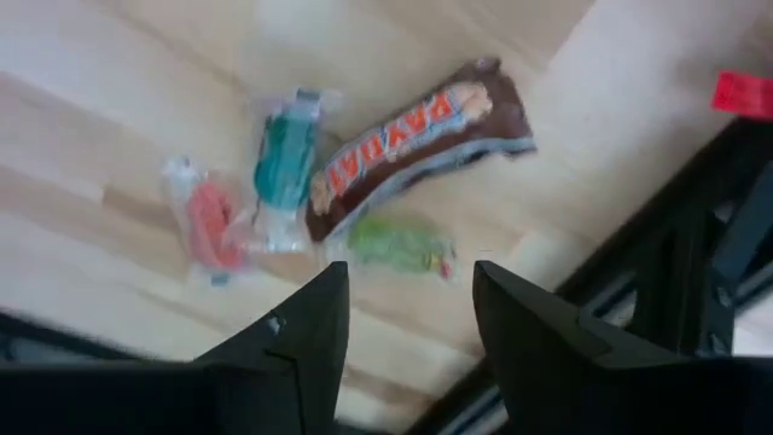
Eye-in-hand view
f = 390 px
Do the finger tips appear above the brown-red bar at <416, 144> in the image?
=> No.
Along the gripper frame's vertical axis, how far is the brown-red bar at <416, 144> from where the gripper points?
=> Go 31 millimetres up.
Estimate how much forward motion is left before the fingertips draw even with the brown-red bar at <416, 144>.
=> Looks like 39 millimetres.
